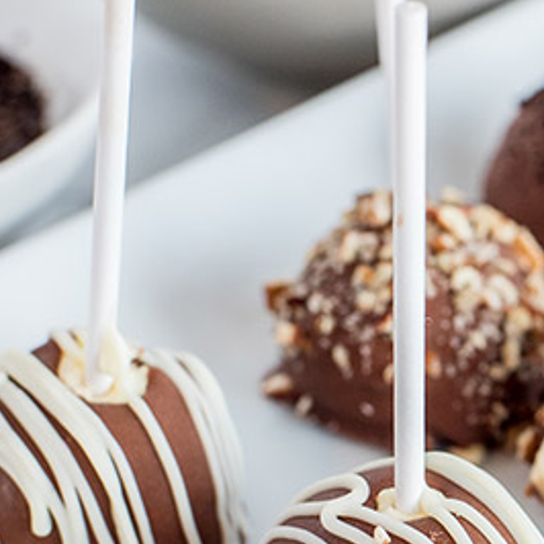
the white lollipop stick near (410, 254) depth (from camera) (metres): 0.339
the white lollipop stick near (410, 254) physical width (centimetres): 0.4
